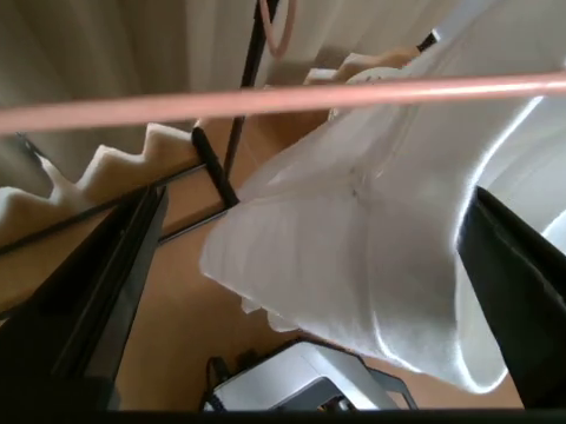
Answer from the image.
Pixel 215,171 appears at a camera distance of 1.190 meters.
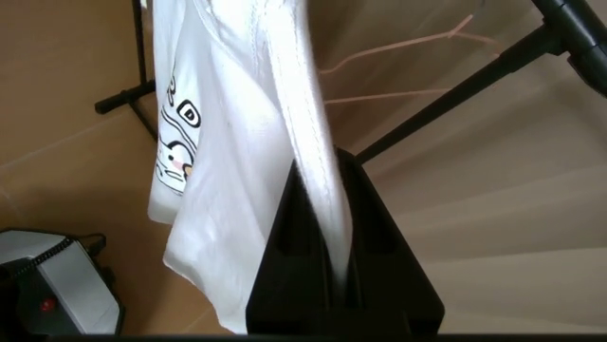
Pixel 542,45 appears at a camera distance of 0.262 meters.
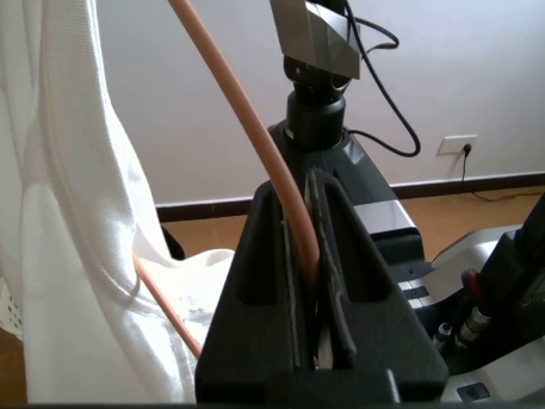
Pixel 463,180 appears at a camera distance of 2.125 meters.
